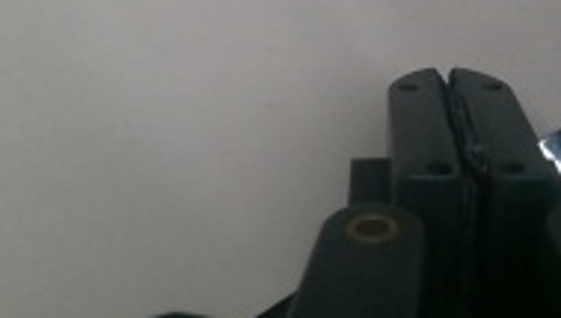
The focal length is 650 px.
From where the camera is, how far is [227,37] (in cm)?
11.9

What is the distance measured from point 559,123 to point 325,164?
0.042m

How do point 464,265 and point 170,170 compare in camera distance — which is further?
point 170,170

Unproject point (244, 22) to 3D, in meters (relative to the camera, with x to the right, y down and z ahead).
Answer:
(-0.006, -0.025, 0.118)

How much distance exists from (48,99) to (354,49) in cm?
5.5

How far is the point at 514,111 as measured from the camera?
0.273 feet

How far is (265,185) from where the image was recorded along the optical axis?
0.118 meters

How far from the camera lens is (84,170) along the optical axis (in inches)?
4.79

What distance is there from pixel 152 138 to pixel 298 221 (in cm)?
3.0

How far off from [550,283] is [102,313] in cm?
8.2

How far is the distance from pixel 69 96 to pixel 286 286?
0.168 ft

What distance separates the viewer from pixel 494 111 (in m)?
0.084

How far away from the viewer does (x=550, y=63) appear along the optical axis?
4.39 inches

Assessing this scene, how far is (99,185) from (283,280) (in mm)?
36

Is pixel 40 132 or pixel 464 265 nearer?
pixel 464 265

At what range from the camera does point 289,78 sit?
117 mm

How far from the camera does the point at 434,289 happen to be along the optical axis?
74mm

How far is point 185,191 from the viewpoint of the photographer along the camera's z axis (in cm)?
12.0

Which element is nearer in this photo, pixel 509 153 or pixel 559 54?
pixel 509 153

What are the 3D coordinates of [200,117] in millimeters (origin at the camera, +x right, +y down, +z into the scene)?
(-14, -8, 119)

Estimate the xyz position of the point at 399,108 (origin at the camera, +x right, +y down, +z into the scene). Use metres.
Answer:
(0.016, -0.007, 0.088)
